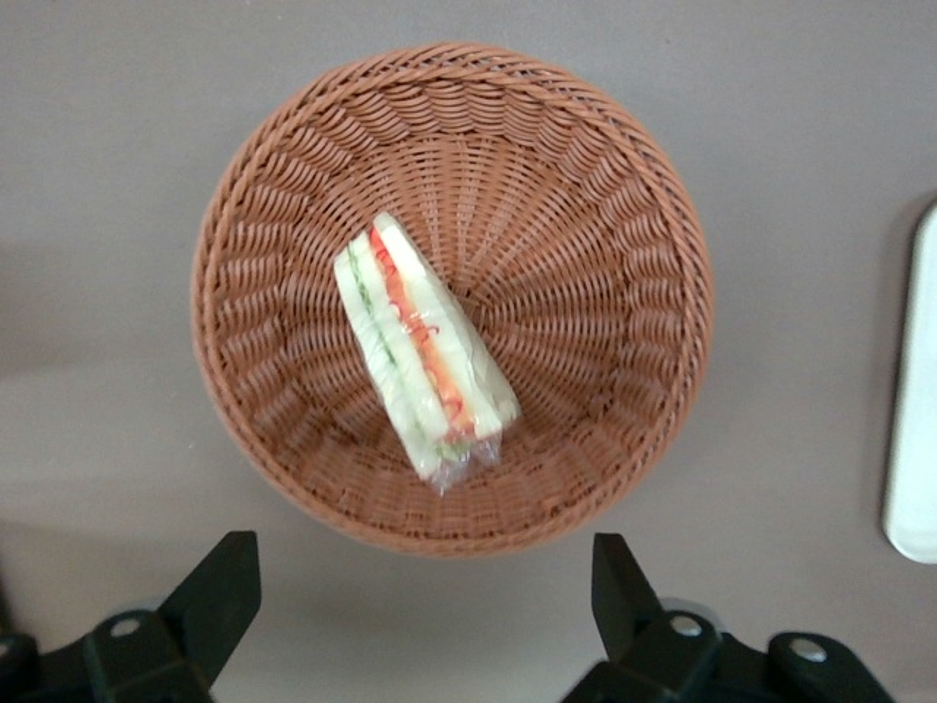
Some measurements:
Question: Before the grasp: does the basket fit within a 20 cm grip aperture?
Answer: No.

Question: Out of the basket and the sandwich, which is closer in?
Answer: The sandwich.

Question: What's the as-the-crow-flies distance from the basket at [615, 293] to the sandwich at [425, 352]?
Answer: 14.1 cm.

